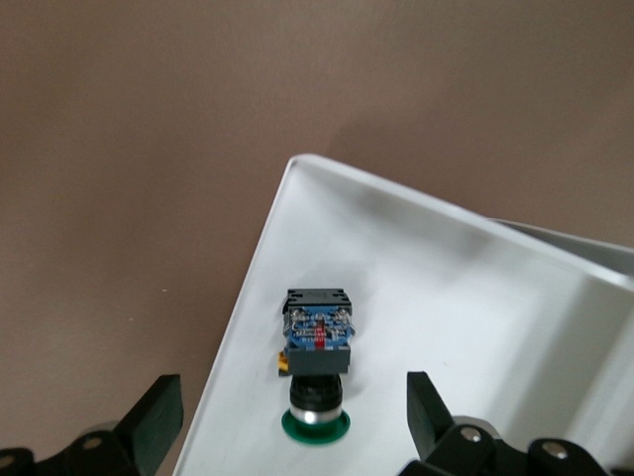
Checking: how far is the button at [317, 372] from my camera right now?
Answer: Maybe 0.237 metres.
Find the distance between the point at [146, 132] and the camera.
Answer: 0.269 metres.
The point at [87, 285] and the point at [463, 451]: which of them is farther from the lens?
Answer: The point at [87, 285] is the more distant one.
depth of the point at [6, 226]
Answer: About 0.270 metres from the camera.
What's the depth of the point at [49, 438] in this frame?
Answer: Estimated at 0.303 metres.
